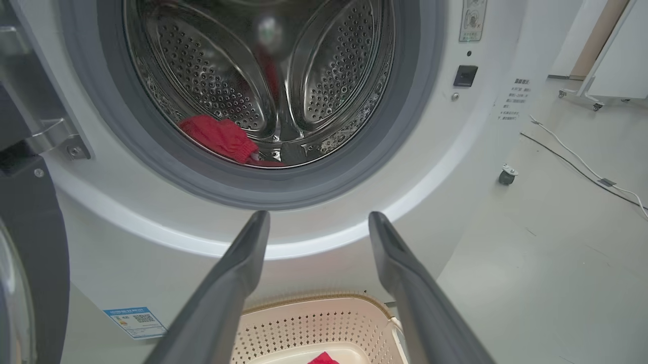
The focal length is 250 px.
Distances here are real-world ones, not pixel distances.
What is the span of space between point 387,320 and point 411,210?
164 millimetres

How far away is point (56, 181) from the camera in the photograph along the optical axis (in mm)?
218

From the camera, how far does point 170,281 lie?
12.69 inches

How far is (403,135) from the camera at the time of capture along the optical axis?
270 millimetres

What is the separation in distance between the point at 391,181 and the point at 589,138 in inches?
68.37

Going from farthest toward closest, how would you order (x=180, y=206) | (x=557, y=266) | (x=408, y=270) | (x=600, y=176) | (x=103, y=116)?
(x=600, y=176) > (x=557, y=266) > (x=180, y=206) > (x=103, y=116) > (x=408, y=270)

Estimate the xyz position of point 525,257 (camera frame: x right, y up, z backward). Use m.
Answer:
(0.528, -0.201, -0.631)

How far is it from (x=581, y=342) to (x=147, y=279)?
0.777m

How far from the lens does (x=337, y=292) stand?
40.2 cm

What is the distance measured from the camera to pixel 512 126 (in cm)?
26.8

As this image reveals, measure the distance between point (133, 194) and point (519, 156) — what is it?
134.5 centimetres

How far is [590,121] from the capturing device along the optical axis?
60.63 inches

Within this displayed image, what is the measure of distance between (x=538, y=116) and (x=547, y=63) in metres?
1.775

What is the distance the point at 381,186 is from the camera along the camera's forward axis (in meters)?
0.311

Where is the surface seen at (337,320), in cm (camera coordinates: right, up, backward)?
(2.4, -22.5, -39.6)

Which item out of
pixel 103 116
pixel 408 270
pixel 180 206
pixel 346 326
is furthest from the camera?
pixel 346 326

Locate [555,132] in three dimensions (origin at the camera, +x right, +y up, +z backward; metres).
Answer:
(1.306, 0.270, -1.339)

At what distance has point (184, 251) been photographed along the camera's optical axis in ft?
0.965

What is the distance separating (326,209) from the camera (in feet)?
1.048

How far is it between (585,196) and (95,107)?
1.336 meters

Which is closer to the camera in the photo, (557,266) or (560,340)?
(560,340)

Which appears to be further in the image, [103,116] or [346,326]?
[346,326]

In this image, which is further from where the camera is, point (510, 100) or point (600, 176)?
point (600, 176)
